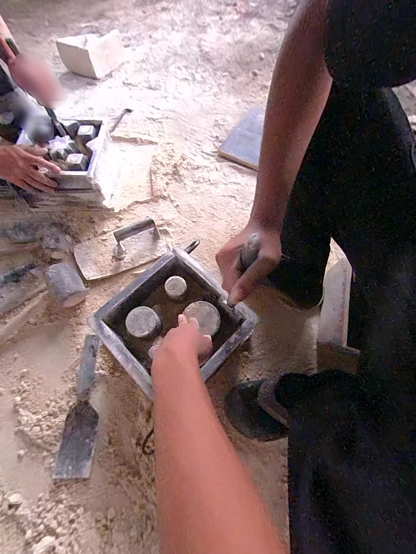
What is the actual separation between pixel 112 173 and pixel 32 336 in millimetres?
508

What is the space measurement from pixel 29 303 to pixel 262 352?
1.919 ft

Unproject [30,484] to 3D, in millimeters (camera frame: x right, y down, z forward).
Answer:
(-343, 401, 472)

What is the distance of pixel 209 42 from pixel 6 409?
1.562 metres

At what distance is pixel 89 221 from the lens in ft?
2.301

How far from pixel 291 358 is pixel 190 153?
0.713 meters

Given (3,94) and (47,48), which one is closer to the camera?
(3,94)

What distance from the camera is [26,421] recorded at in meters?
0.510

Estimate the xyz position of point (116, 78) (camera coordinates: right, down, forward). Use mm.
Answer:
(-368, -800, 982)

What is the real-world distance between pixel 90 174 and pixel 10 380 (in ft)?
1.682

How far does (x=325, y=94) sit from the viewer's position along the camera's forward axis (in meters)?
0.302

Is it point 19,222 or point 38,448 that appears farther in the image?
point 19,222

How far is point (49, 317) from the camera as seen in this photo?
0.595 metres

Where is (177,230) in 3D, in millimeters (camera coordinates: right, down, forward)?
(-86, -131, 694)

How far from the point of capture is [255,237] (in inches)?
10.60

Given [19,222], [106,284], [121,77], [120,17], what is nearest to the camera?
[106,284]

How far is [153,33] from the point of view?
1.168m

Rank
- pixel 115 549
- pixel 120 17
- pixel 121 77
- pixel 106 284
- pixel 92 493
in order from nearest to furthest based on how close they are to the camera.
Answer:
1. pixel 115 549
2. pixel 92 493
3. pixel 106 284
4. pixel 121 77
5. pixel 120 17

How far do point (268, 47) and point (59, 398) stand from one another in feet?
4.971

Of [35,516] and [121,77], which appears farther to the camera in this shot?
[121,77]

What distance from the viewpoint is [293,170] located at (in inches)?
13.46

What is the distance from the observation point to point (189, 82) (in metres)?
1.001

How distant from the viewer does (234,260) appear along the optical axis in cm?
29.8
